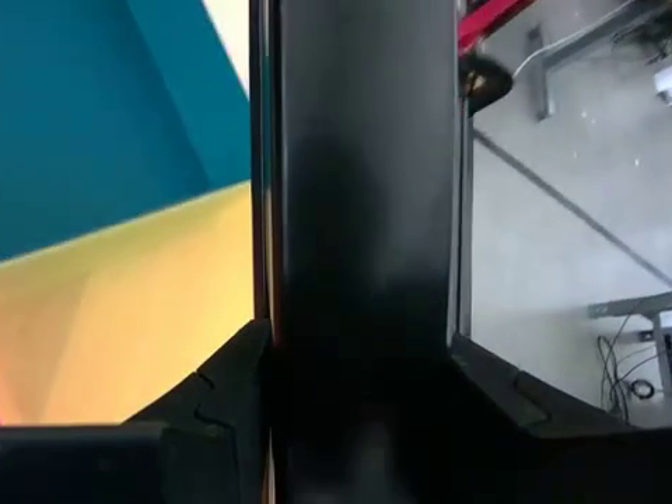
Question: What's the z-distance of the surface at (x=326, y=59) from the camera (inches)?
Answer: 2.8 in

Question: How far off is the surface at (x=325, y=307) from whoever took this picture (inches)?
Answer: 2.9 in

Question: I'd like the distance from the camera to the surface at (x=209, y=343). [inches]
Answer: 11.4 in

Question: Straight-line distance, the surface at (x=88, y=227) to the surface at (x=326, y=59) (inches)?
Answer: 9.4 in

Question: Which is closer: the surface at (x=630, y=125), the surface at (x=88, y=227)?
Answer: the surface at (x=88, y=227)

